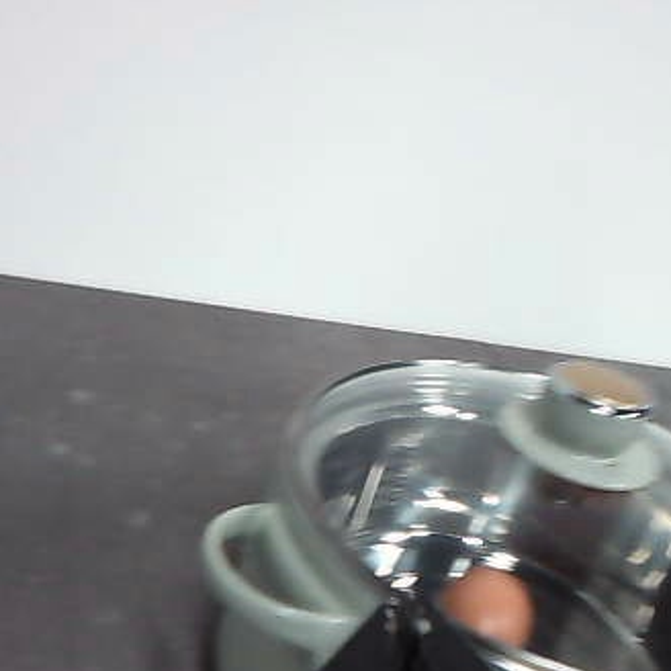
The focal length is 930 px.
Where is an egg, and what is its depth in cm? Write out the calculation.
Location: (489, 608)
Opposite edges: (446, 585), (532, 619)
Size in pixels = √((532 − 446)² + (619 − 585)²) = 92 px
Actual size ≈ 4.1 cm
Depth = focal length × actual size ÷ size in pixels = 930 × 4.1 ÷ 92 = 41.4 cm
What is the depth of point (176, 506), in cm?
55.3
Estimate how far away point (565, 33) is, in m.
0.808
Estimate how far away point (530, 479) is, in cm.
37.1
